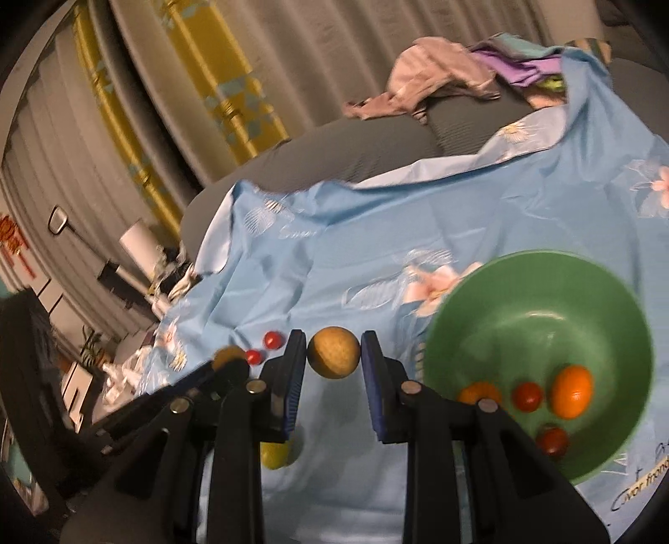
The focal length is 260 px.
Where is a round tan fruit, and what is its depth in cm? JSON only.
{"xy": [333, 352], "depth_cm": 11.1}
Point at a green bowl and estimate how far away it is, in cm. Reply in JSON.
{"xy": [540, 268], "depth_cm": 18.9}
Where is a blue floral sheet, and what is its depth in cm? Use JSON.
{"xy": [335, 260], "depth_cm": 45.8}
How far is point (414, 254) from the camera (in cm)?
37.7
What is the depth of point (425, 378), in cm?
16.2
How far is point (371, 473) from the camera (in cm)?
18.1
